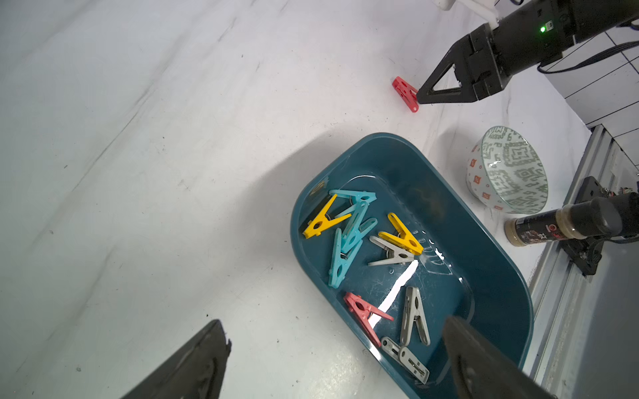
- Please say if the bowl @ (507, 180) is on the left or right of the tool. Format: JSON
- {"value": "right"}
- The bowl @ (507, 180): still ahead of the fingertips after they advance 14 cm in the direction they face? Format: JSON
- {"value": true}
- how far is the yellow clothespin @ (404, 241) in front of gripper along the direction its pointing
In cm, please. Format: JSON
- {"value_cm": 14.8}
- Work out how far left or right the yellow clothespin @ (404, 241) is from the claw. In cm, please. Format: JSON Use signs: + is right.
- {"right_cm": 9.1}
